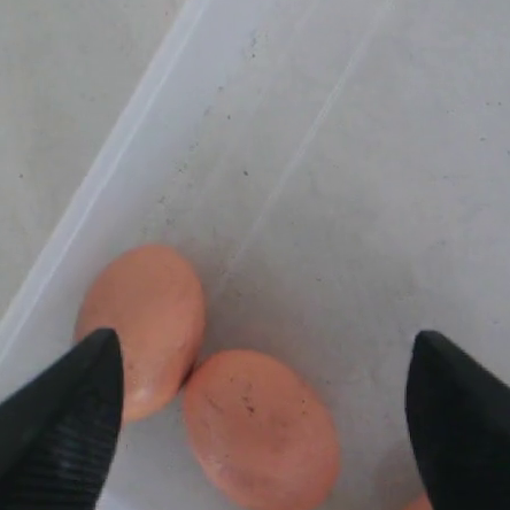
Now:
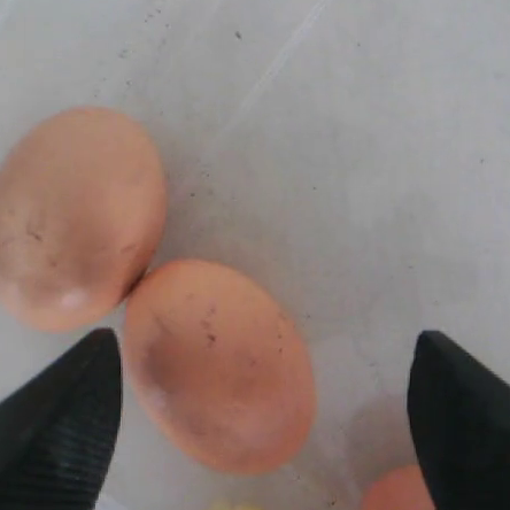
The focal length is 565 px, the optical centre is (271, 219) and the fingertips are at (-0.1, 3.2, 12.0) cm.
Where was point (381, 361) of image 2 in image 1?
[392, 412]
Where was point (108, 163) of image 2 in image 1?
[161, 286]
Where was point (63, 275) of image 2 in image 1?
[138, 374]
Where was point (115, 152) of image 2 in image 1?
[165, 277]
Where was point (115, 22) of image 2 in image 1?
[153, 178]
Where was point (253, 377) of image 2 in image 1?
[286, 435]
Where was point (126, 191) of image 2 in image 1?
[175, 303]
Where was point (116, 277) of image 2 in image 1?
[175, 371]
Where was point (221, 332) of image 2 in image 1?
[257, 403]
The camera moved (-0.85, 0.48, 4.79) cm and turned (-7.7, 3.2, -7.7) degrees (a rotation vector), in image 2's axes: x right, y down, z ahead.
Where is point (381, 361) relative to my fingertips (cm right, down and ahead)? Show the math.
Same point in image 1: (392, 412)
Lens distortion: small
Without the rotation = (392, 412) rotated by (7.7, -3.2, 7.7) degrees = (335, 341)
Disparity in x = 335 - 381 = -46 px
Pixels from centre = 335 - 271 = 64 px
Depth = (focal length * move right - pixels from centre * move ahead) / disparity = (565 * (-0.85) - 64 * 4.79) / (-46) = (-480.25 - 306.56) / (-46) = -786.81 / (-46) = 17.1 cm
Right of the camera = (x - centre x) * depth / focal length = (381 - 271) * 17.1 / 565 = 3.3 cm
Down from the camera = (y - centre y) * depth / focal length = (361 - 219) * 17.1 / 565 = 4.3 cm
From the fingertips = (right, down, depth) - fingertips = (3.3, 4.3, 17.1) - (-0.1, 3.2, 12.0) = (3.4, 1.1, 5.1) cm
If I closed now, would that point be between the fingertips? no
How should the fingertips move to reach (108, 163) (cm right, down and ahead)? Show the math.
Same point in image 1: (161, 286)
Lens distortion: small
Without the rotation = (161, 286) rotated by (7.7, -3.2, 7.7) degrees = (126, 193)
Disparity in y = 193 - 163 = 30 px
Pixels from centre = 193 - 219 = -26 px
Depth = (focal length * move down - pixels from centre * move ahead) / disparity = (565 * 0.48 - (-26) * 4.79) / 30 = (271.2 - (-124.54)) / 30 = 395.74 / 30 = 13.2 cm
Right of the camera = (x - centre x) * depth / focal length = (108 - 271) * 13.2 / 565 = -3.8 cm
Down from the camera = (y - centre y) * depth / focal length = (163 - 219) * 13.2 / 565 = -1.3 cm
From the fingertips = (right, down, depth) - fingertips = (-3.8, -1.3, 13.2) - (-0.1, 3.2, 12.0) = (-3.7, -4.5, 1.2) cm
If I closed now, would that point be between the fingertips? no
